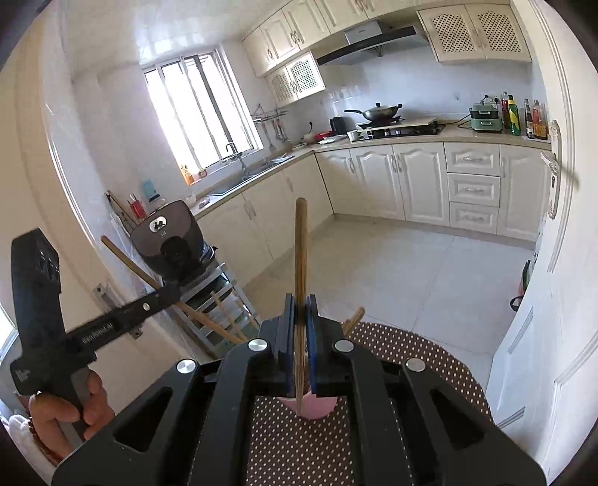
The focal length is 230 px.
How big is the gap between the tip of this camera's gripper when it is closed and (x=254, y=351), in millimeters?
56

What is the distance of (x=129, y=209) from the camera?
49.29 inches

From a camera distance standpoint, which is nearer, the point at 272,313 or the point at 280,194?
the point at 272,313

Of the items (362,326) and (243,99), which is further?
(243,99)

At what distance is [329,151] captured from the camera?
6.418 ft

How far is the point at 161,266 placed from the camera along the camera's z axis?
78.0cm

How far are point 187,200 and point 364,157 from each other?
1528 millimetres

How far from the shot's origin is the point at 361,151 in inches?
67.73

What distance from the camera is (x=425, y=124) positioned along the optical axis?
1.31 metres

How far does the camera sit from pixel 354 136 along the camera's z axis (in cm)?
185.9

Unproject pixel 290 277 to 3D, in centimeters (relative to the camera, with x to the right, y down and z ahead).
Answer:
(-6.7, 26.5, 180.3)

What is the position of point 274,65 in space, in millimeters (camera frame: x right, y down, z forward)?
(-254, -1846, 1852)

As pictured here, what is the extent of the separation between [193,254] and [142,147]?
1395 millimetres

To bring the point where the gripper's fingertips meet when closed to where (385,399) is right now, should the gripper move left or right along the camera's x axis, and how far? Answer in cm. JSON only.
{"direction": "right", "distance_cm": 2.4}

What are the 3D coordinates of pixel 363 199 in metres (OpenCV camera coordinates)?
(0.587, -0.402, 2.011)

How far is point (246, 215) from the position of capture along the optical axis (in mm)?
1713

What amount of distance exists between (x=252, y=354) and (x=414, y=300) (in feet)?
4.45

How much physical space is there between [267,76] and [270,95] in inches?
9.60

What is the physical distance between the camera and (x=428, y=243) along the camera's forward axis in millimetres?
1548

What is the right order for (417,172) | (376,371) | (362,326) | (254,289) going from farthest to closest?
(254,289)
(417,172)
(362,326)
(376,371)

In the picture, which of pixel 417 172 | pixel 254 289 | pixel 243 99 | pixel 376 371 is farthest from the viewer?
pixel 243 99

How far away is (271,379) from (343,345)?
0.097 feet

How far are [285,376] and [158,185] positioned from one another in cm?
205.4

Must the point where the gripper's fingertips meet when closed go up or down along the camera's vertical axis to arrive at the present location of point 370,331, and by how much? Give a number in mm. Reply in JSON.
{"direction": "down", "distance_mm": 135}

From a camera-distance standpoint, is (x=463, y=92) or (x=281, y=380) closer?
(x=281, y=380)

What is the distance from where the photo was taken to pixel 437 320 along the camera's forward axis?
3.351 feet

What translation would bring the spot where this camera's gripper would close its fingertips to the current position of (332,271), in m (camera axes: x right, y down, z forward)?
(0.251, 0.174, 1.575)
